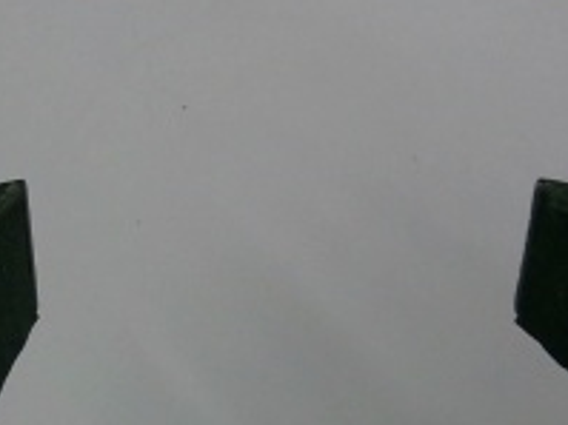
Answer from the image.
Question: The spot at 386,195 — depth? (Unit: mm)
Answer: ~276 millimeters.

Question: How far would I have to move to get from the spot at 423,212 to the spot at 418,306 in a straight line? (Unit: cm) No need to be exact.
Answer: ~5 centimeters.

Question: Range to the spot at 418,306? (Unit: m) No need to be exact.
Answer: ~0.25 meters.

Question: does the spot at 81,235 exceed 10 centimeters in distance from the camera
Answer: Yes.

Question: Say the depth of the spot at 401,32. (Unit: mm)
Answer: ~347 millimeters.

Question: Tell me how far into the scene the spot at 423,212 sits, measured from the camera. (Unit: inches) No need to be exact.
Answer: ~11 inches.

